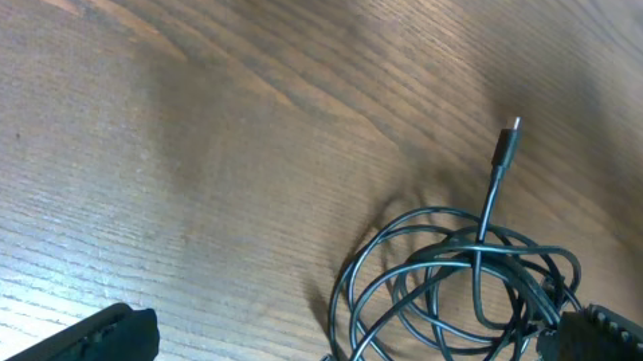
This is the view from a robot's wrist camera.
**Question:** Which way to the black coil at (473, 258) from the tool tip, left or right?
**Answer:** right

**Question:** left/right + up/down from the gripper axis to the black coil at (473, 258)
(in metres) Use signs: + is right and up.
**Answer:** (0.068, -0.084)

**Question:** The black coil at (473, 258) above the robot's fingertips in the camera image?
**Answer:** yes

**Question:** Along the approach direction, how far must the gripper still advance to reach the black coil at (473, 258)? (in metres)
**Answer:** 0.138

